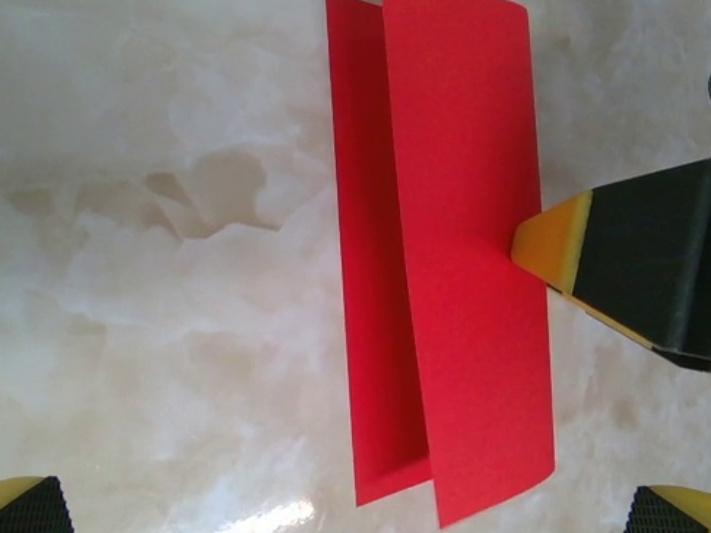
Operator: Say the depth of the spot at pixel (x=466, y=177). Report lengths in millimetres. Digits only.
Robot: 216
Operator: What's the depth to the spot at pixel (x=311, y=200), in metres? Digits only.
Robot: 0.204
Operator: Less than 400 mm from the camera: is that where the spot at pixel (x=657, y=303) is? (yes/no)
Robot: yes
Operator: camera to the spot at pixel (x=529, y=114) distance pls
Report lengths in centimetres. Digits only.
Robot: 24.1
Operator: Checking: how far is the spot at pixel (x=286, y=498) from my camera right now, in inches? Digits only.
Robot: 7.6
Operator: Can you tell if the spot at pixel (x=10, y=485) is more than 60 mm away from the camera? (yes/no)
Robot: yes
